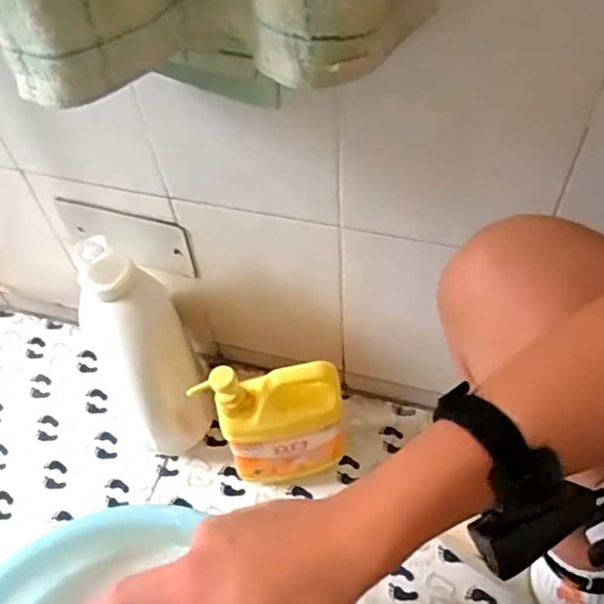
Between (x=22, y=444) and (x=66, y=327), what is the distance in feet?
0.693

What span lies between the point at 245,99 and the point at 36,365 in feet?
2.222

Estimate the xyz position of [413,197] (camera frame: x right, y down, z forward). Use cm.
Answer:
(13.1, -12.2, 70.3)

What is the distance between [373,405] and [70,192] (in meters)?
0.518

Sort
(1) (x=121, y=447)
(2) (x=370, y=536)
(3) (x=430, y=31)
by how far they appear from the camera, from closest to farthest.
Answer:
(2) (x=370, y=536), (3) (x=430, y=31), (1) (x=121, y=447)

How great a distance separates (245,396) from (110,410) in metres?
0.326

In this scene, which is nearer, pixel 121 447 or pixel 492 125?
pixel 492 125

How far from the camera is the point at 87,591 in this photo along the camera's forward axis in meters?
0.603

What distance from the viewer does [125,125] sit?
60.3 cm

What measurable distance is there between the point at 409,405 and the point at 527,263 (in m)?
0.528

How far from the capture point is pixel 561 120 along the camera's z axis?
56.7 cm

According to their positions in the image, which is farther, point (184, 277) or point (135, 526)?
point (184, 277)

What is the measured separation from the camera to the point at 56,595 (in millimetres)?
596

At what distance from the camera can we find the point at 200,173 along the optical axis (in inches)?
24.98

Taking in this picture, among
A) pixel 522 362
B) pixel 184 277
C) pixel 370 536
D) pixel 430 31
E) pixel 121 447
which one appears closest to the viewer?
pixel 370 536

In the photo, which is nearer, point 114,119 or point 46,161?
point 114,119

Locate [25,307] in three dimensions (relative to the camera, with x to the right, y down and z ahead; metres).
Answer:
(-0.479, 0.009, 1.042)

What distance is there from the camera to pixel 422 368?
0.853m

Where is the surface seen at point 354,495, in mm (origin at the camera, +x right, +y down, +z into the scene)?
(28, 105, 327)

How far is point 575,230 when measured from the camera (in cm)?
43.1

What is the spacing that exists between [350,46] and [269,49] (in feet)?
0.180

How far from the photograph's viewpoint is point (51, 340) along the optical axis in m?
1.015

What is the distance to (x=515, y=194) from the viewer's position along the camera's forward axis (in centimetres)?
65.9
